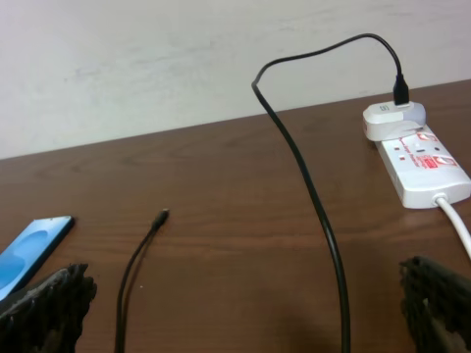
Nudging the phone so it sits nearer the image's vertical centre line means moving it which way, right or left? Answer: right
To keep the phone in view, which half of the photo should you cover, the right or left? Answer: right
